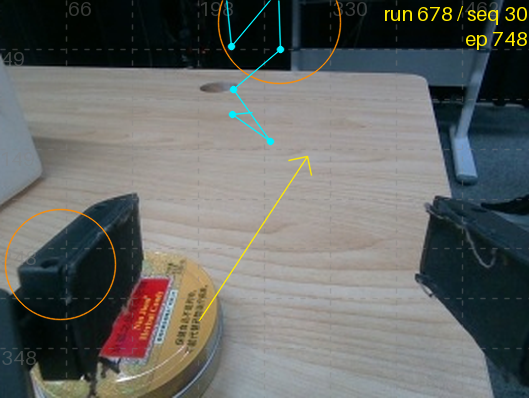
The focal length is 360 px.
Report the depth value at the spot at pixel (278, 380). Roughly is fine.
approximately 5 inches

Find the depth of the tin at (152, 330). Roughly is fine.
approximately 5 inches

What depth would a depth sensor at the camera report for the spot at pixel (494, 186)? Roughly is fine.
approximately 52 inches

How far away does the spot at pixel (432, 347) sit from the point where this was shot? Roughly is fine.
approximately 6 inches

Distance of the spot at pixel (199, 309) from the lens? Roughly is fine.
approximately 5 inches

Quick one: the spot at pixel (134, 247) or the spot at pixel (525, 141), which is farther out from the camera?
the spot at pixel (525, 141)

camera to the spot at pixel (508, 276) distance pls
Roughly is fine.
approximately 3 inches

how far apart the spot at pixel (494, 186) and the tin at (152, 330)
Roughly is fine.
approximately 58 inches

